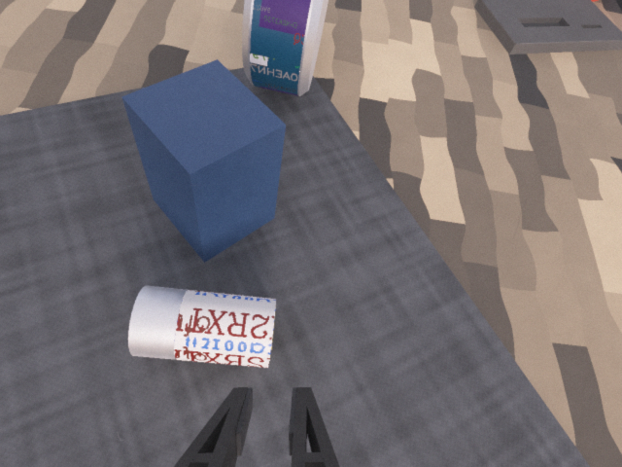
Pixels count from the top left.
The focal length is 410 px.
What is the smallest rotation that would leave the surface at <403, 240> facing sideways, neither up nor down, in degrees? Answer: 90
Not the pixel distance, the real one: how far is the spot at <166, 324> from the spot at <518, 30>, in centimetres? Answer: 32.4
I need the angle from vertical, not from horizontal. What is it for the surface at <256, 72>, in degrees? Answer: 18
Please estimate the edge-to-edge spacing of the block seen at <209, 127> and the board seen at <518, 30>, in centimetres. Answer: 23.4
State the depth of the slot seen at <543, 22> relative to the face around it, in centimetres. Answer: 0.5
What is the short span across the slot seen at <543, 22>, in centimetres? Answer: 1.2
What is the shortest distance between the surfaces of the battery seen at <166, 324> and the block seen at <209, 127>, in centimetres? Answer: 2.0
